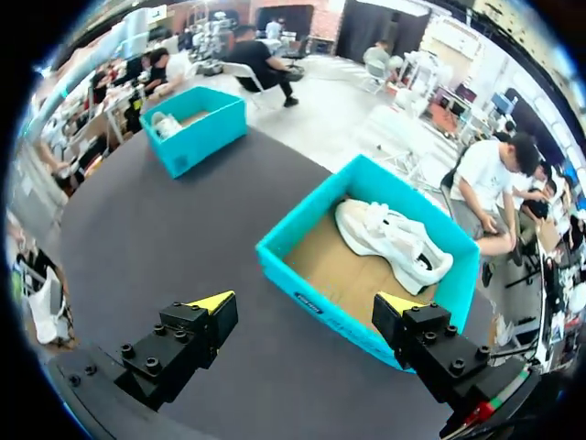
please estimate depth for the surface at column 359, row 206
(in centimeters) Estimated at 39.8 cm.
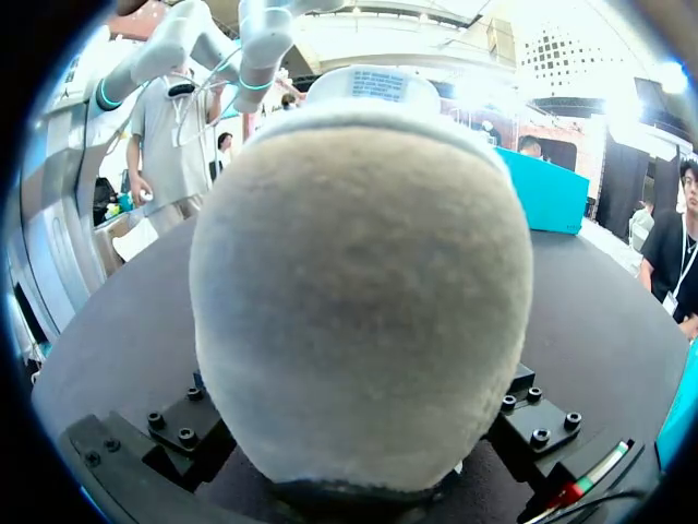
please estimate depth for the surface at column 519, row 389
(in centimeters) Estimated at 6.3 cm.
